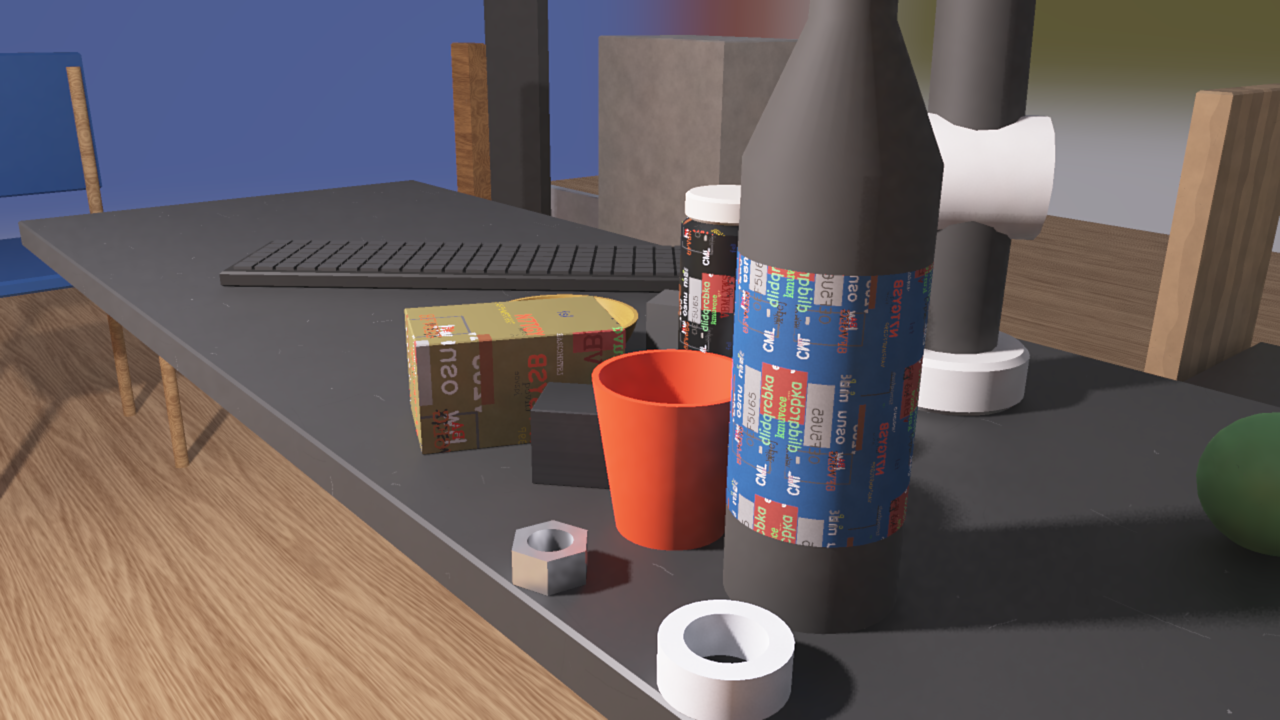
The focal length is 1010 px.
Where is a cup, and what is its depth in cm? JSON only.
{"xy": [666, 444], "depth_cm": 44.6}
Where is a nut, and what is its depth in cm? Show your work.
Location: (549, 566)
Edge pixels: (512, 558), (586, 558)
Span in pixels = 586 - 512 = 74 px
Actual span ~ 3.2 cm
Depth = focal length * actual span / span in pixels = 1010 * 3.2 / 74 = 43.7 cm
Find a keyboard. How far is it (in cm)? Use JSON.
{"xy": [458, 266], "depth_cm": 91.7}
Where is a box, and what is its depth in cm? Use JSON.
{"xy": [499, 365], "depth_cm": 56.6}
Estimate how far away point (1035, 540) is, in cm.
48.7
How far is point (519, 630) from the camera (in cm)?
44.3
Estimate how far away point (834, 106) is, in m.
0.353
